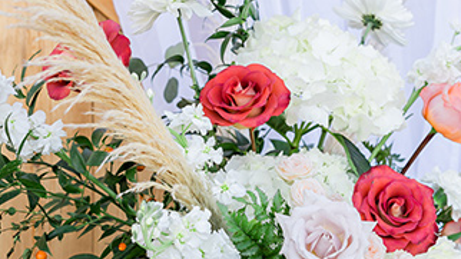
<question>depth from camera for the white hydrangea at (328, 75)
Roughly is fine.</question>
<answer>around 5 feet</answer>
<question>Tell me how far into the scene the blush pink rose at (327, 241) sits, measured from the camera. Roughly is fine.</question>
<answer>around 5 feet</answer>
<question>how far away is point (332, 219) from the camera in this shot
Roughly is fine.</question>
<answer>around 5 feet</answer>
